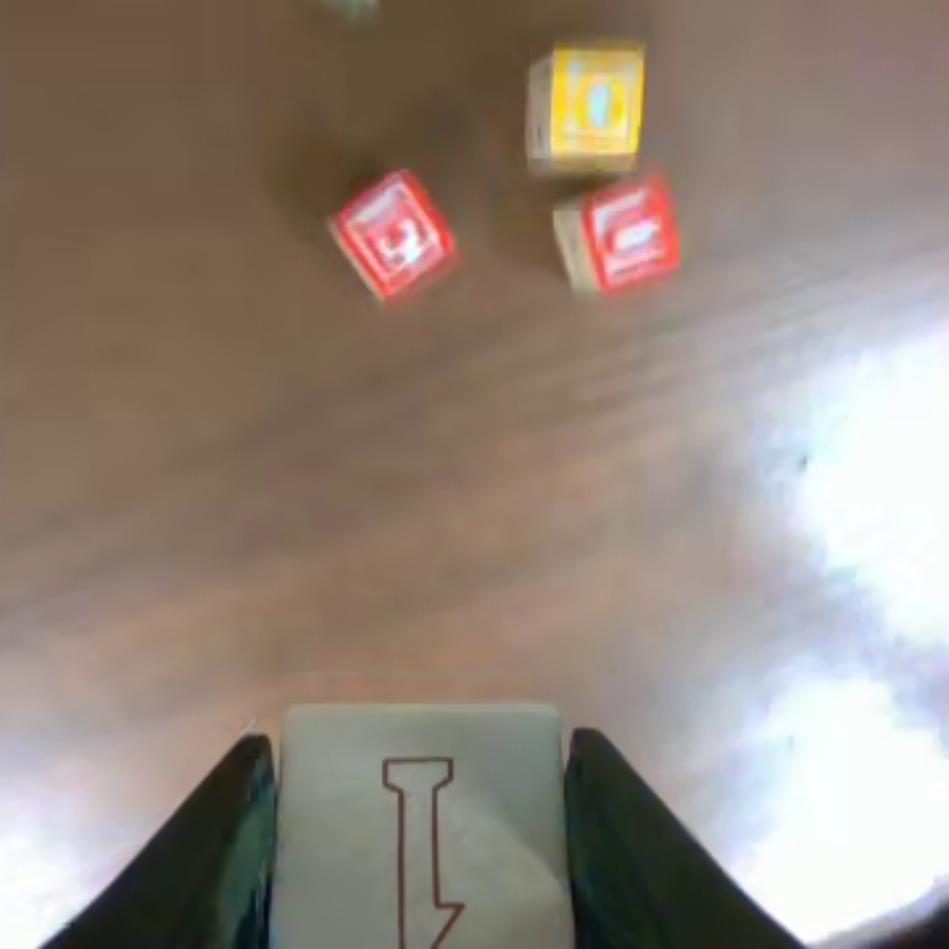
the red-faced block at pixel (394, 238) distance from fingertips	21.1 centimetres
